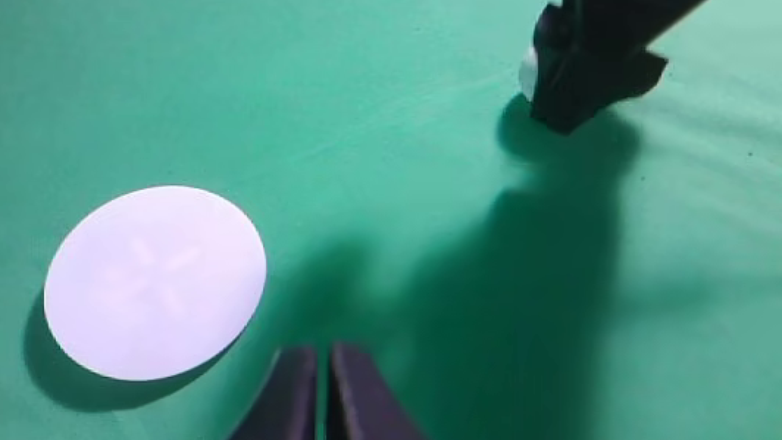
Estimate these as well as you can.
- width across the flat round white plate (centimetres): 11.8
